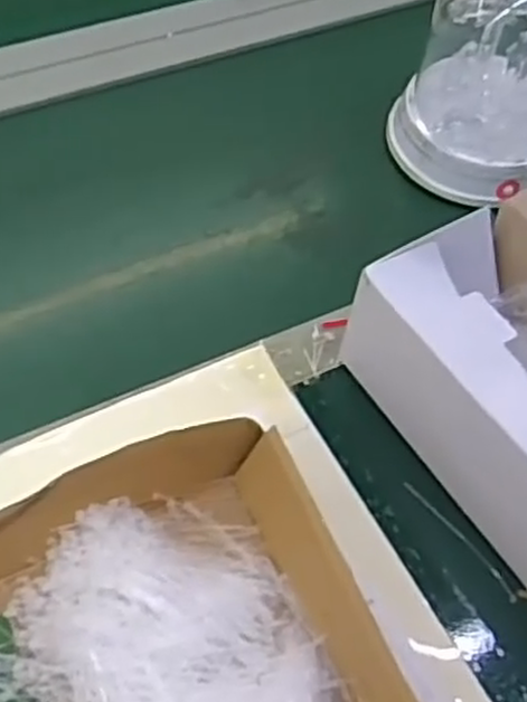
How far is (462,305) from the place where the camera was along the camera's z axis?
501mm

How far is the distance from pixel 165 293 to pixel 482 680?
13.29 inches

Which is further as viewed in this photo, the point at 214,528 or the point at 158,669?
the point at 214,528

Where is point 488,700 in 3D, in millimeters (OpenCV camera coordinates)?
(124, 192, 462)

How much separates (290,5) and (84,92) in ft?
0.702

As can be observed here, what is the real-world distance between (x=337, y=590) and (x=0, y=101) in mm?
516

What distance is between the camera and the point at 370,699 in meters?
0.432

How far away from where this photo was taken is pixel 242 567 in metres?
0.482

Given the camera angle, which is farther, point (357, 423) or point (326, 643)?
point (357, 423)

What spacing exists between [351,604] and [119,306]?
28.7 centimetres

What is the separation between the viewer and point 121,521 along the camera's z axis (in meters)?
0.479

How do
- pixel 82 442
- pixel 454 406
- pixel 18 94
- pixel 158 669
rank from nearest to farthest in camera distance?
pixel 158 669
pixel 454 406
pixel 82 442
pixel 18 94

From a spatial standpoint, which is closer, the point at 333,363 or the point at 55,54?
the point at 333,363

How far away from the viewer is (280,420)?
541 millimetres

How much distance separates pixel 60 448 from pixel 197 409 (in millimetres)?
90

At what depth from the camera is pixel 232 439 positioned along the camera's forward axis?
1.600ft

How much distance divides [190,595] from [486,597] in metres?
0.175

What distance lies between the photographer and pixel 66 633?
43.7cm

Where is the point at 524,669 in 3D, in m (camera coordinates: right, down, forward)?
(0.148, 0.180, 0.476)

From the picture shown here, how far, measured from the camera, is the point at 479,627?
18.92 inches

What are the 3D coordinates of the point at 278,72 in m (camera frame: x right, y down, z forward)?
(0.014, -0.271, 0.782)

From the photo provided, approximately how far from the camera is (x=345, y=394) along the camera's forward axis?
1.844ft

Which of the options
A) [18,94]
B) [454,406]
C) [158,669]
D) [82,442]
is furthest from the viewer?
[18,94]
